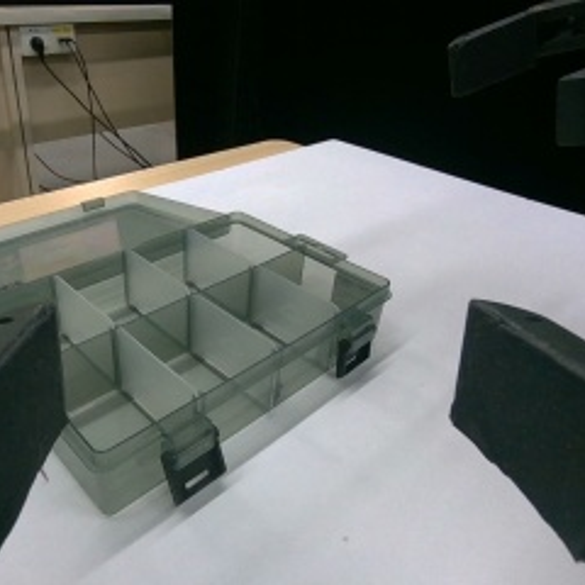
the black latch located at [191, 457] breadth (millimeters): 25
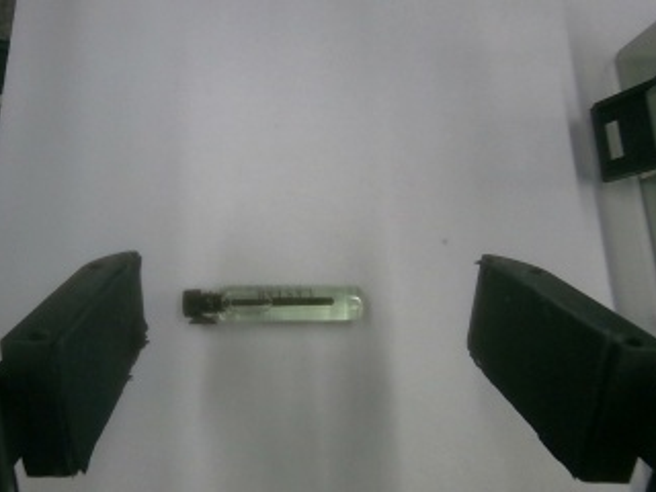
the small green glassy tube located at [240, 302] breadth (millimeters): 10
